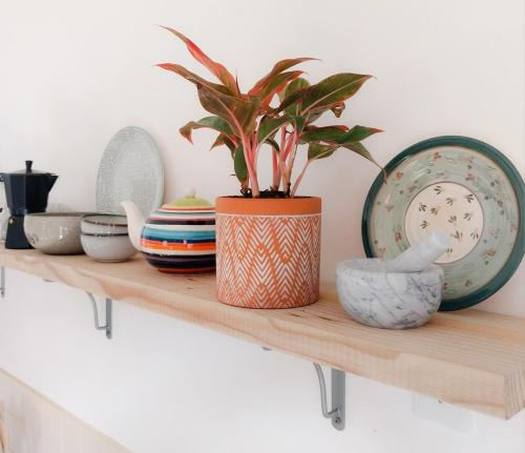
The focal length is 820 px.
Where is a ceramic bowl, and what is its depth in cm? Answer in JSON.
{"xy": [387, 293], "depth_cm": 104.6}
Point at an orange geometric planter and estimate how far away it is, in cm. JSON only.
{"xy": [268, 251], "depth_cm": 115.1}
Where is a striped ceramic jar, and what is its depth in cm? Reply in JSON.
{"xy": [181, 239], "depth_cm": 134.2}
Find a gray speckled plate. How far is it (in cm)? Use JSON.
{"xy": [130, 172], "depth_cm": 173.4}
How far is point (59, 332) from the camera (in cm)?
214.0
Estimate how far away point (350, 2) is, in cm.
131.5
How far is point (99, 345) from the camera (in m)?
1.974
